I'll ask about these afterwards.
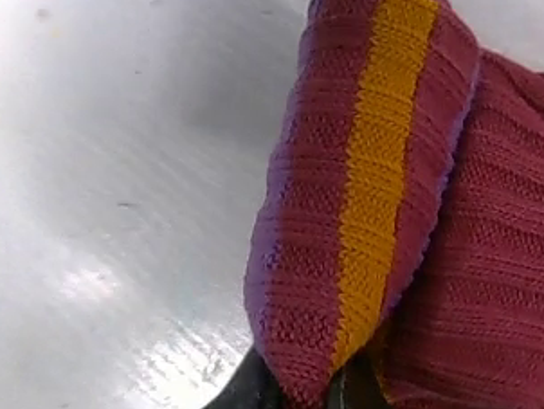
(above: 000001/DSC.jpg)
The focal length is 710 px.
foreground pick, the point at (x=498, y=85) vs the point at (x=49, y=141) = the point at (x=498, y=85)
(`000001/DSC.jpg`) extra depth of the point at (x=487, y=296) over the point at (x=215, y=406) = 0.04 metres
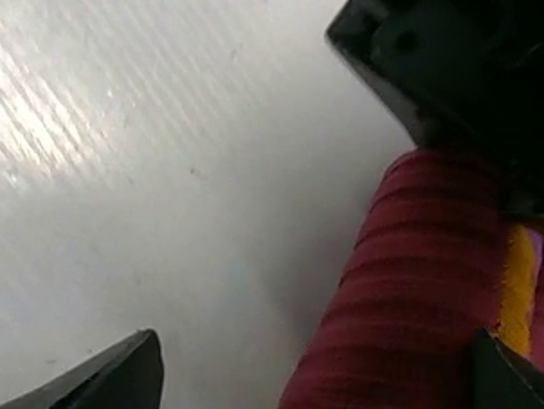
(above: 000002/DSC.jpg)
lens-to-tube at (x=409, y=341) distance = 0.15 metres
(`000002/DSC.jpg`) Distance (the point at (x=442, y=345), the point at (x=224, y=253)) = 0.06 metres
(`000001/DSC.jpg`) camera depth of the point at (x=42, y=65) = 0.20 metres
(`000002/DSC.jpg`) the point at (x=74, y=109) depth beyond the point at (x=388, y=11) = 0.07 metres
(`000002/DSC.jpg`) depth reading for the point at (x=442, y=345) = 0.14 metres
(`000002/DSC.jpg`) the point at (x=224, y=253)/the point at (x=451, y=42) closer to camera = the point at (x=451, y=42)
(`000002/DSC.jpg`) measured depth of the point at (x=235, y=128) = 0.19 metres
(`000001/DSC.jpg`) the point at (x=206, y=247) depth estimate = 0.17 metres
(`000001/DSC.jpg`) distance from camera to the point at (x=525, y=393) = 0.13 metres
